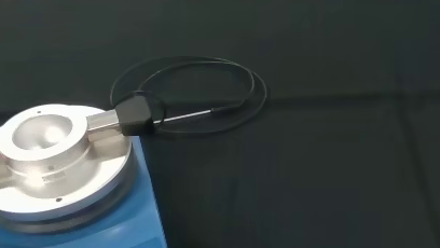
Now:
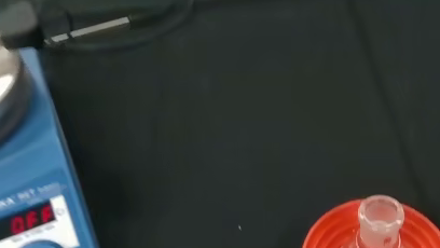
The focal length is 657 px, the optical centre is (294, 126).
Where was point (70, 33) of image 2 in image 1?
[164, 120]
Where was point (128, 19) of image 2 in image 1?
[211, 111]
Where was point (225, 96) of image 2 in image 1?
[290, 185]
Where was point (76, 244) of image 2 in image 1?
out of view
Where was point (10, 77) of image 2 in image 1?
[123, 157]
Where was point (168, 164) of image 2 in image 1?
[239, 240]
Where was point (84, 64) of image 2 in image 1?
[172, 146]
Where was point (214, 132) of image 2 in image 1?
[279, 215]
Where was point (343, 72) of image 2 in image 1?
[392, 173]
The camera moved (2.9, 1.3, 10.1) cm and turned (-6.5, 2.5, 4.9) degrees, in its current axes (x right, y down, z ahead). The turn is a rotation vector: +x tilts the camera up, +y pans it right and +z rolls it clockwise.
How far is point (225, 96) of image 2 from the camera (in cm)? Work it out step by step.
In image 1: (290, 185)
Lens distortion: small
With the camera's turn undone = (290, 185) rotated by (6.5, -2.5, -4.9) degrees = (263, 112)
Disparity in x = 263 − 225 = 38 px
Pixels from centre = 263 − 294 = -31 px
Depth = (focal length × move right − pixels from centre × move ahead) / disparity = (657 × 2.9 − (-31) × 10.1) / 38 = (1905.3 − (-313.1)) / 38 = 2218.4 / 38 = 58.4 cm
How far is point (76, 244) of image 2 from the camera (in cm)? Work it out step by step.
In image 1: out of view, so can't triangulate
Depth by eye ≈ 44.6 cm
